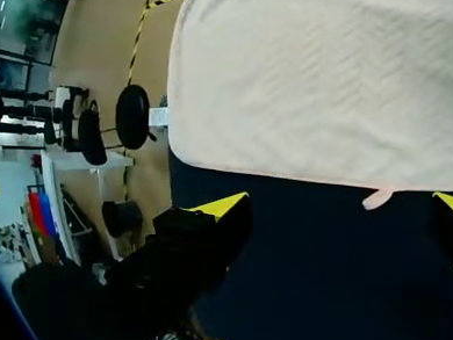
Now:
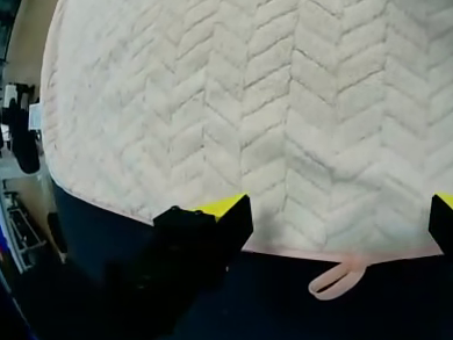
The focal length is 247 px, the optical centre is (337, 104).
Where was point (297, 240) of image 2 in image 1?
[359, 176]
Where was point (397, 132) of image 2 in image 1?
[407, 124]
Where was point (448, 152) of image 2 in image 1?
[433, 135]
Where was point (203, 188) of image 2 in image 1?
[313, 151]
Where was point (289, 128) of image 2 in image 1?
[358, 121]
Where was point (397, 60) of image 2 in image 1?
[408, 90]
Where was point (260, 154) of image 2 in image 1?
[344, 134]
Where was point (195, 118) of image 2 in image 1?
[310, 117]
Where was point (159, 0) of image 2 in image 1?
[279, 52]
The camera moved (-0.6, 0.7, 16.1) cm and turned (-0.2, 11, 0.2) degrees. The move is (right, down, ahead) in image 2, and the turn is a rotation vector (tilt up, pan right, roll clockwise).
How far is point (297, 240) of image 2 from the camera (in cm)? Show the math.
Same point in image 1: (359, 176)
Lens distortion: too large to triangulate
Estimated depth ≈ 12.4 cm
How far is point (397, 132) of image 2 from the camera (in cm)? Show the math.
Same point in image 1: (407, 124)
Lens distortion: small
With the camera's turn undone = (407, 124) rotated by (0.2, -11, -0.2) degrees = (358, 122)
Parallax in x = 358 - 397 = -39 px
Pixels from centre = 358 - 337 = 21 px
Depth = (focal length * move right - pixels from centre * move ahead) / parallax = (247 * (-0.6) - 21 * 16.1) / (-39) = (-148.2 - 338.1) / (-39) = -486.3 / (-39) = 12.5 cm
